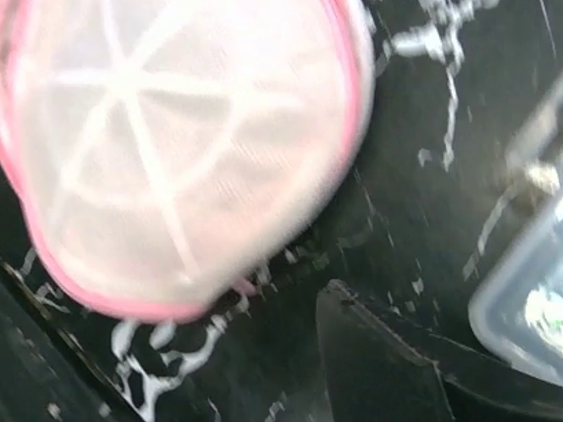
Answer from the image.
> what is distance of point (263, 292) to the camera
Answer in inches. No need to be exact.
9 in
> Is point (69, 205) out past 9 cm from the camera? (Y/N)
Y
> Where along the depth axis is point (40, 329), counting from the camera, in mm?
278 mm
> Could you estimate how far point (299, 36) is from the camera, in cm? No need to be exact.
20 cm
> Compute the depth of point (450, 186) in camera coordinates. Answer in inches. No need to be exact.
9 in
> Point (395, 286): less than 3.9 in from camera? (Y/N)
N
